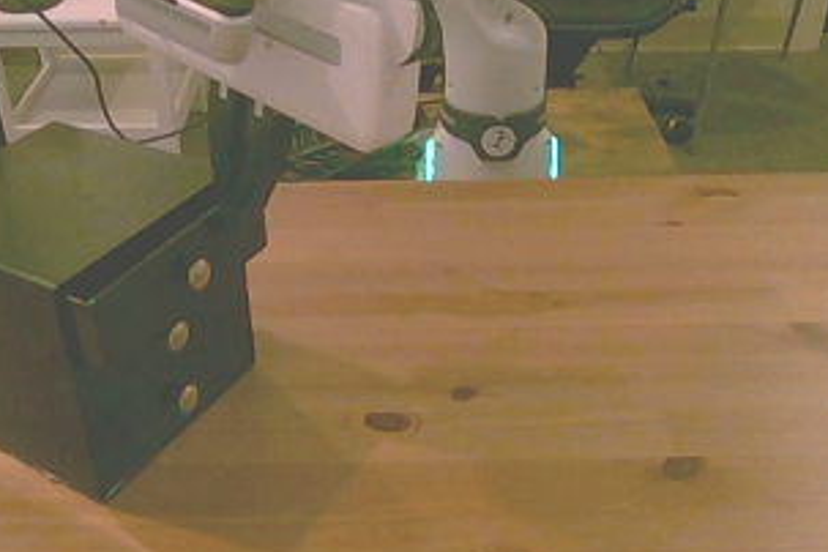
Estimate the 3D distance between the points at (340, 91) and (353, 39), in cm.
2.9
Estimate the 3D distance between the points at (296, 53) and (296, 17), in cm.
1.8
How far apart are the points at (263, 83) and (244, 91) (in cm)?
2.6
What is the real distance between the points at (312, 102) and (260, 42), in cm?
4.4
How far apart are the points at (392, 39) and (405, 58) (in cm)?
1.4
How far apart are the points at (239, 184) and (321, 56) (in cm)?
11.2
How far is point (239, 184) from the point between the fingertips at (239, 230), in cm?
4.0
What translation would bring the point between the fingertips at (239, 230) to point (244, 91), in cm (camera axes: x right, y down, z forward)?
0.8, -7.6, -5.9
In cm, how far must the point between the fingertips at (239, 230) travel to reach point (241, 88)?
10.2
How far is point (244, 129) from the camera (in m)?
0.603
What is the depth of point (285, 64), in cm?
55.6
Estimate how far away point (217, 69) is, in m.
0.590
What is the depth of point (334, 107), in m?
0.544
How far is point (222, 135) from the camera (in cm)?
61.6
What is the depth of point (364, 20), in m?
0.513
